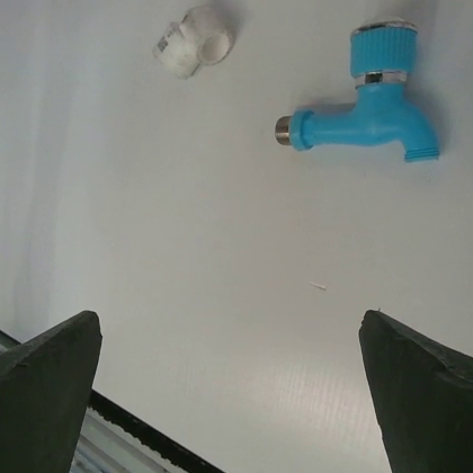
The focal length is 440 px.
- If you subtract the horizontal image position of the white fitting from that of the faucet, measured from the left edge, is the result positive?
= yes
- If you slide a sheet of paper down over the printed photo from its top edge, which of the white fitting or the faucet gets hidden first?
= the white fitting
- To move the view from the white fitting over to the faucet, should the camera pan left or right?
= right
